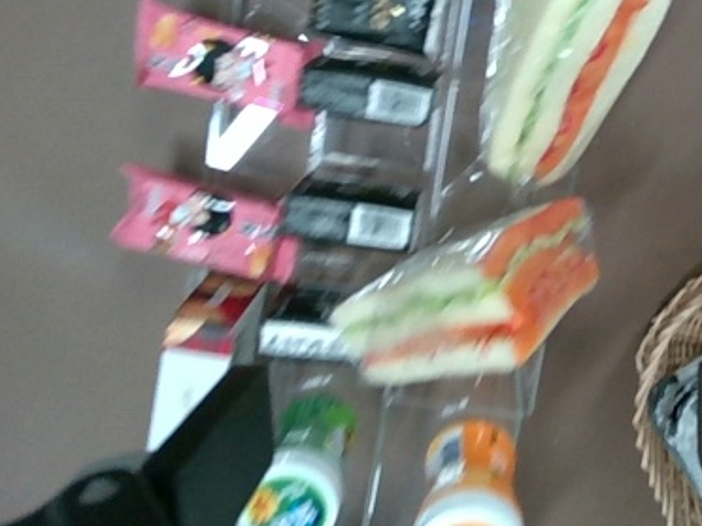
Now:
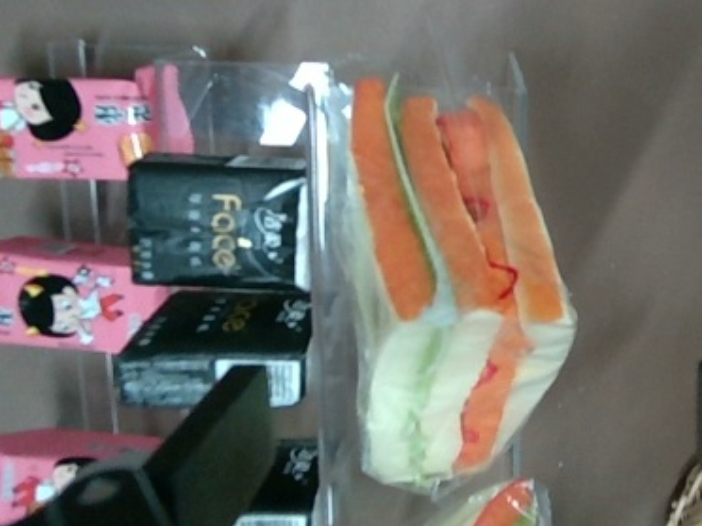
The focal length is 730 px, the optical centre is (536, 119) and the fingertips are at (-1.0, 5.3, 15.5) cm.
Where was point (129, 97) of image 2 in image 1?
out of view
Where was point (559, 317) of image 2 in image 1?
out of view
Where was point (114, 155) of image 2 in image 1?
out of view
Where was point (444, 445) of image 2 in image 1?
[547, 123]
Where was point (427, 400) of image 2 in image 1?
[566, 47]
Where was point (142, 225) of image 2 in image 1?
out of view
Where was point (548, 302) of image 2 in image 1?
out of view
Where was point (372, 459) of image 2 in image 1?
[498, 126]
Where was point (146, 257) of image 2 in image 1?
[323, 10]
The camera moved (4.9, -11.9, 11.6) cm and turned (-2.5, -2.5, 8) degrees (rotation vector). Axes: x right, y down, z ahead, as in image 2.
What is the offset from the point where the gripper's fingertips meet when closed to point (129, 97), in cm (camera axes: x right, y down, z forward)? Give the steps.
Match in image 1: out of view, so can't triangulate
Depth ~ 33.8 cm
Right of the camera ~ -19.1 cm
Down from the camera ~ -1.1 cm
From the fingertips = (right, down, depth) - fingertips = (-19.1, -1.1, 33.8) - (-1.0, 5.3, 15.5) = (-18.1, -6.4, 18.3) cm
Would closing now pinch that exact spot? no
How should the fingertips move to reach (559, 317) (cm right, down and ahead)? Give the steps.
Match in image 1: out of view, so can't triangulate
Depth ~ 16.2 cm
Right of the camera = (x - centre x) * depth / focal length = (559 - 536) * 16.2 / 730 = 0.5 cm
Down from the camera = (y - centre y) * depth / focal length = (317 - 119) * 16.2 / 730 = 4.4 cm
From the fingertips = (right, down, depth) - fingertips = (0.5, 4.4, 16.2) - (-1.0, 5.3, 15.5) = (1.5, -0.9, 0.7) cm
Would closing now pinch that exact spot? maybe
